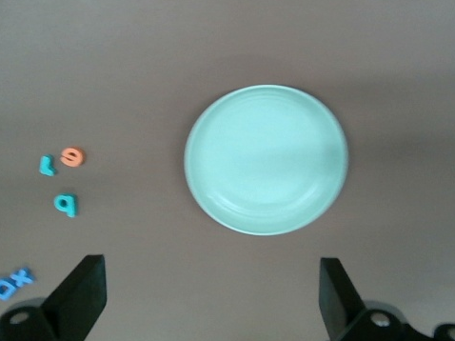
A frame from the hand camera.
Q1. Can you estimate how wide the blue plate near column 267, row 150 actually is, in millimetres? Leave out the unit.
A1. 201

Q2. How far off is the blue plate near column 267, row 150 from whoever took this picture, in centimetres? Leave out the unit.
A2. 47.5

